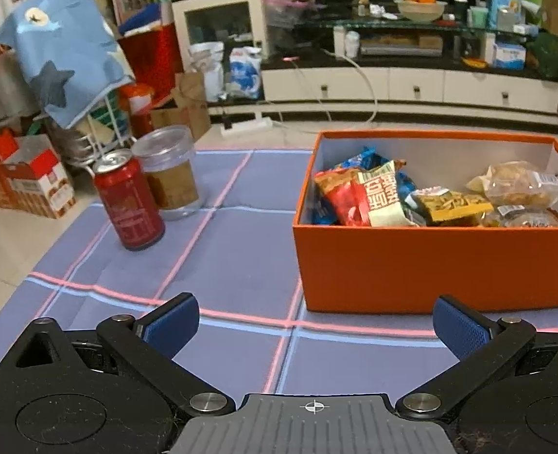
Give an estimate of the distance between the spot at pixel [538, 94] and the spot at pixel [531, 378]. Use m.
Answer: Roughly 1.688 m in a straight line.
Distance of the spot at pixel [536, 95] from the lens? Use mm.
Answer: That's 1218 mm.
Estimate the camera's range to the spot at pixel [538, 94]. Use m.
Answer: I'd say 1.212 m.
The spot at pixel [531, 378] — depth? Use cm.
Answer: About 5.8 cm.
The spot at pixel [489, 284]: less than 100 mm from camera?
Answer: no
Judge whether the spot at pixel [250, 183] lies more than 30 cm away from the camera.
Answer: yes
